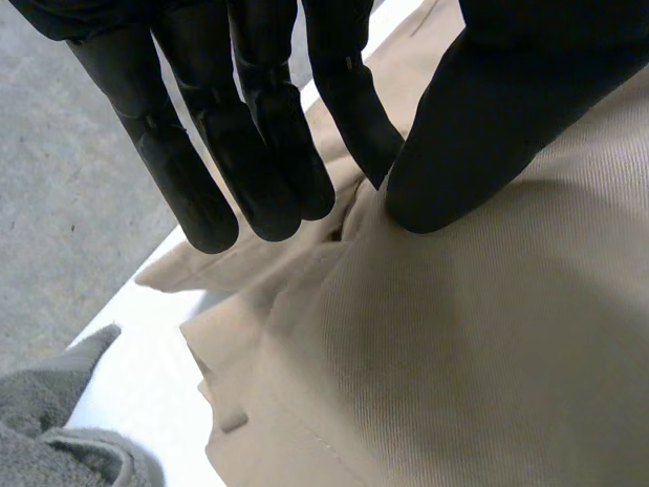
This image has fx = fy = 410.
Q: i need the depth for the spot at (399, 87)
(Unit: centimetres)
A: 36.7 cm
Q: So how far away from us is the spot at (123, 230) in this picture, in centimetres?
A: 57.9 cm
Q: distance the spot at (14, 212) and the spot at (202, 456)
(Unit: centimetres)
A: 46.6 cm
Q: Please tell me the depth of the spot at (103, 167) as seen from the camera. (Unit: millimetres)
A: 555 mm
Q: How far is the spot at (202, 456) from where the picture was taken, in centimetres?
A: 21.7 cm
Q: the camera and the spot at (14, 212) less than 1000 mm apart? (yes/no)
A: yes
